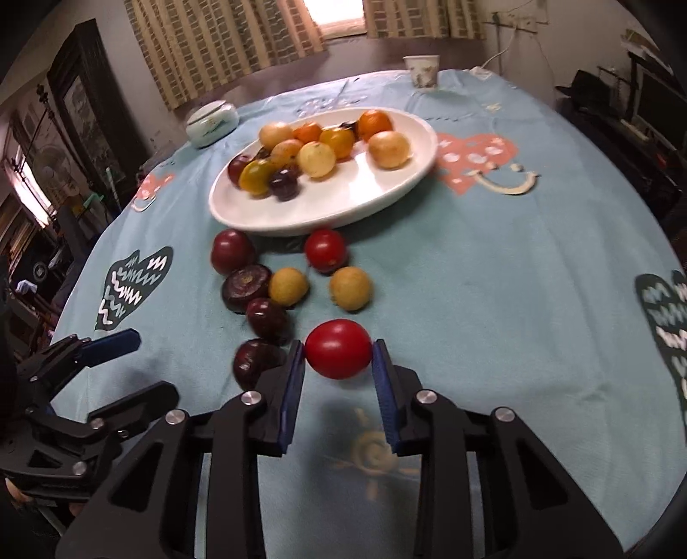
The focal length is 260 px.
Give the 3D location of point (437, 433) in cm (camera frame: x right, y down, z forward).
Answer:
(2.7, 4.2, 6.1)

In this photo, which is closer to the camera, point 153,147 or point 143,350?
point 143,350

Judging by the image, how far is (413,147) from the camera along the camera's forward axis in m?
0.258

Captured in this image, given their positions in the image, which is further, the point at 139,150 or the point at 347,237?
the point at 139,150

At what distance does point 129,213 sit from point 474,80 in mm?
811

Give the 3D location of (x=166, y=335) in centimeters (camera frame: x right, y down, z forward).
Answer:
(-15.6, 4.9, 19.7)

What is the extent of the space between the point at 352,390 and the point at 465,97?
1.688 feet

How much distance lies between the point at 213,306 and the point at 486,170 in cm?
29.5

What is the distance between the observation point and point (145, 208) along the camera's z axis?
38.7cm

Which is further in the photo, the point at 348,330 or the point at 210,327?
the point at 210,327

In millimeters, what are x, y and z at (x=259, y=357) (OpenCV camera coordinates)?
(-47, 44, 144)

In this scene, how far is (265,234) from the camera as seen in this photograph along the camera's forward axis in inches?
8.10

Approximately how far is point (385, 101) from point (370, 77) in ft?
0.792

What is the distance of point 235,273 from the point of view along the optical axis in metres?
0.196

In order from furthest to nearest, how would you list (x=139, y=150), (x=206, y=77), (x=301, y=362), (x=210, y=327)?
(x=139, y=150) → (x=206, y=77) → (x=210, y=327) → (x=301, y=362)

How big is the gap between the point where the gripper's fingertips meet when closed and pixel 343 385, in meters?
0.029

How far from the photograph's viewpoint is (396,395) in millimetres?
81

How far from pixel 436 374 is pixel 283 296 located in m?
0.110

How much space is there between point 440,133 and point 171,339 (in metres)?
0.386

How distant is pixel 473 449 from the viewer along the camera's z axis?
6.3 centimetres

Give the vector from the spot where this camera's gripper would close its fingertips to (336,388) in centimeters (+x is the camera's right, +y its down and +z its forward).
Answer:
(-0.3, 2.6, 1.6)

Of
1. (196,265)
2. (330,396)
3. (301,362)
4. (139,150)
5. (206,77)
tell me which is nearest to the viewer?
(301,362)

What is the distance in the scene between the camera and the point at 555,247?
0.157 m

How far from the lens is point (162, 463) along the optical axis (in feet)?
0.146

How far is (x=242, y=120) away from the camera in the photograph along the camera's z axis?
0.561 m

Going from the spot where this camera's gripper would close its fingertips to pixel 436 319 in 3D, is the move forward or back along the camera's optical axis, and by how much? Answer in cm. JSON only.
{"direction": "forward", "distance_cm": 2.6}

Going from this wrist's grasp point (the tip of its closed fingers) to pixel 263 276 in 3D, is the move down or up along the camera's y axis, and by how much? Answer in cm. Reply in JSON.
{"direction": "up", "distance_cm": 4.0}
